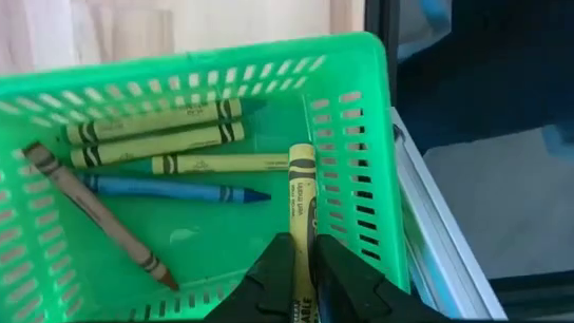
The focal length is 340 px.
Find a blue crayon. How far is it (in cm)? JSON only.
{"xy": [113, 186], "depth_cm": 15.3}
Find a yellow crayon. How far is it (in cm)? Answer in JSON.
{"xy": [96, 132], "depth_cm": 14.9}
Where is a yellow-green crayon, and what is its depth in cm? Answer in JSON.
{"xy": [131, 149], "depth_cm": 15.4}
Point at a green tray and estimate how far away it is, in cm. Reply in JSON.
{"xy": [44, 274], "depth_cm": 13.8}
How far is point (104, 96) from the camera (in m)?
0.120
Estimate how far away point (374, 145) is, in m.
0.135
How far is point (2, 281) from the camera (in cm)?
11.7
